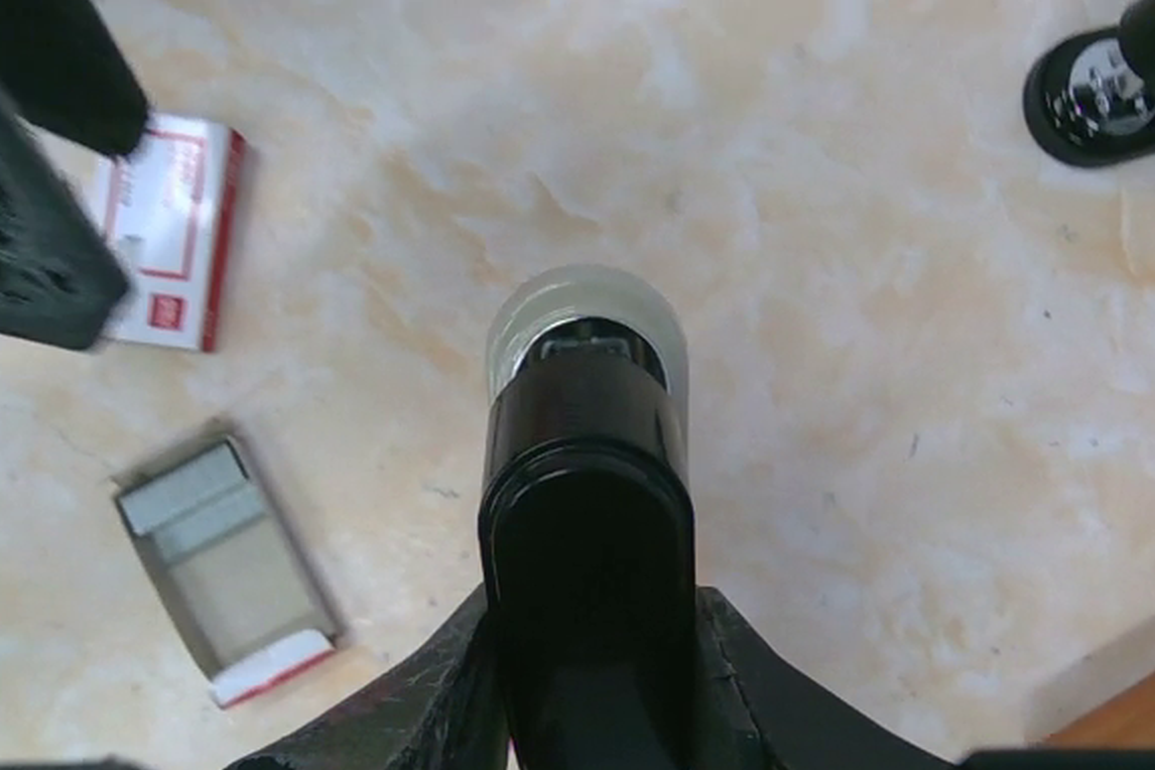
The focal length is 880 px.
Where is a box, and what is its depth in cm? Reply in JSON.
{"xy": [164, 192], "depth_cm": 25.7}
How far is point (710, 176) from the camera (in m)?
0.271
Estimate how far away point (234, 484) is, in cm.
26.5
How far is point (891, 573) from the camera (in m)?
0.266
